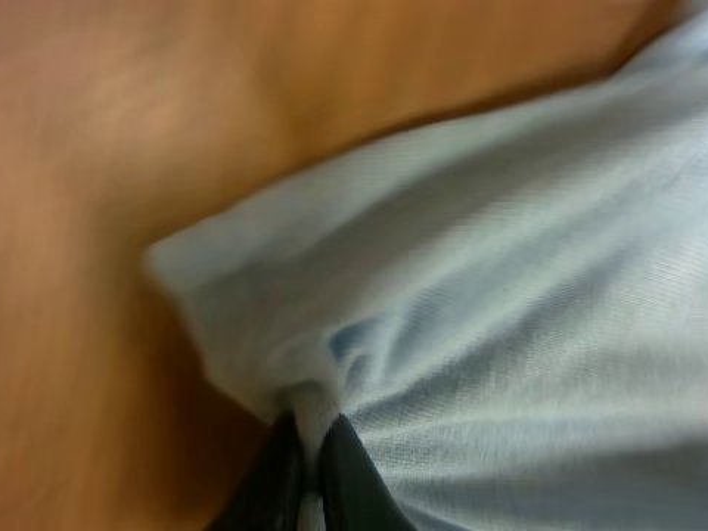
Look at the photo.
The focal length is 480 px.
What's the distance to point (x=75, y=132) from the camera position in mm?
77 mm.
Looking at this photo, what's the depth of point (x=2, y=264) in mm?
81 mm.
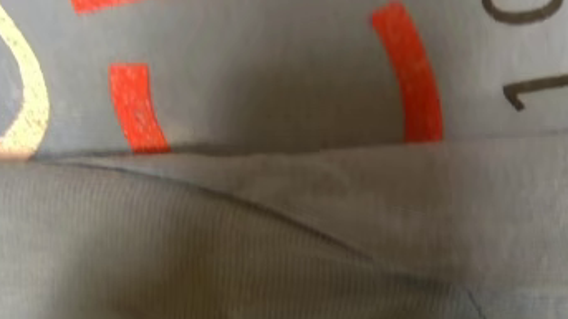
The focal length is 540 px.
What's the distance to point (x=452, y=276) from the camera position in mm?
93 mm.
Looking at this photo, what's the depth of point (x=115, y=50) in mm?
102 mm.
